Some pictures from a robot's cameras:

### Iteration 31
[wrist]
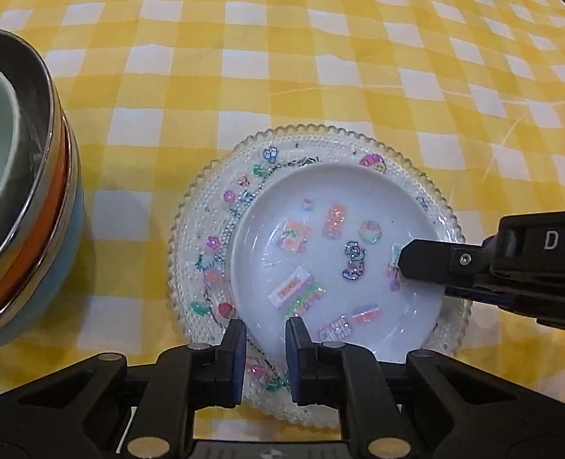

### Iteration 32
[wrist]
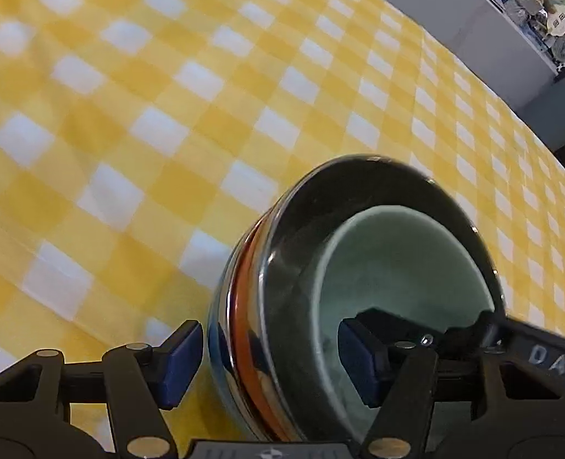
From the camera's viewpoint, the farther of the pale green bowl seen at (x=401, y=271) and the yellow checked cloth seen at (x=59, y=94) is the yellow checked cloth.
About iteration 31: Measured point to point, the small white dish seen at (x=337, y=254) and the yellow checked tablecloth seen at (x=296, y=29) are 182 millimetres apart.
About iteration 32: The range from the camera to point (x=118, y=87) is 224 millimetres.
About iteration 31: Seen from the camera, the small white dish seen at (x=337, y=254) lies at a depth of 180 millimetres.
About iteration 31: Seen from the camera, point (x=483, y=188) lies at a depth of 244 millimetres.
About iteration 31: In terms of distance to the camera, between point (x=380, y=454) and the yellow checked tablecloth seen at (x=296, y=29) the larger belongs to the yellow checked tablecloth seen at (x=296, y=29).
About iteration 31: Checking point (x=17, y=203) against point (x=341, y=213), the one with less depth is point (x=17, y=203).
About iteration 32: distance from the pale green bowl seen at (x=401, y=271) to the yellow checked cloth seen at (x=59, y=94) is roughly 204 millimetres
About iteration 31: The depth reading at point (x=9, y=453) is 49 millimetres.
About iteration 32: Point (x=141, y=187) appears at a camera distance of 207 millimetres.
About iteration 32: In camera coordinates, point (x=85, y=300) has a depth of 170 millimetres.
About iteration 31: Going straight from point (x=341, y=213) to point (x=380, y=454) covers 137 millimetres.
